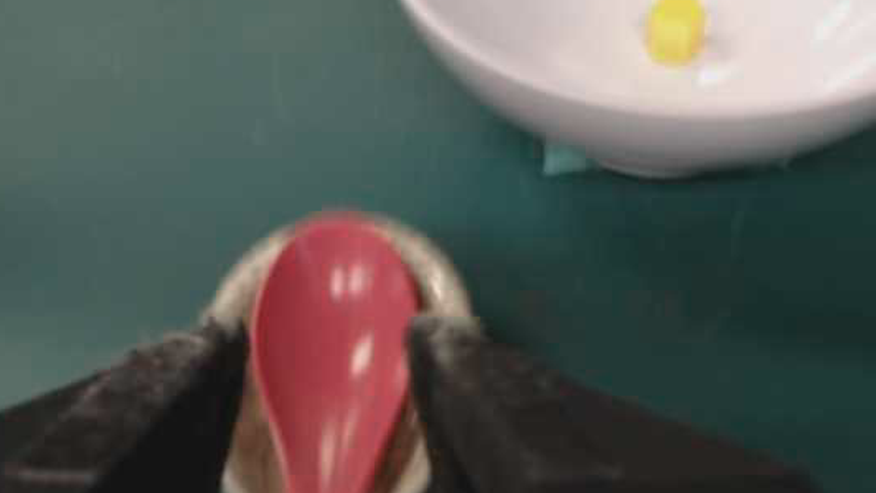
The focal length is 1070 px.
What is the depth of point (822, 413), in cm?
25.7
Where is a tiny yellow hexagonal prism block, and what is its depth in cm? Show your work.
Pixel: (675, 30)
Edges: (647, 29), (705, 29)
Size in pixels = 705 − 647 = 58 px
True size ≈ 1.5 cm
Distance = focal length × true size ÷ size in pixels = 1070 × 1.5 ÷ 58 = 27.7 cm
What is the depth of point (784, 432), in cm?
25.5
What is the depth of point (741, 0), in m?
0.311
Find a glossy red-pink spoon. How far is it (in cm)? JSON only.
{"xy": [335, 310], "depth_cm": 25.7}
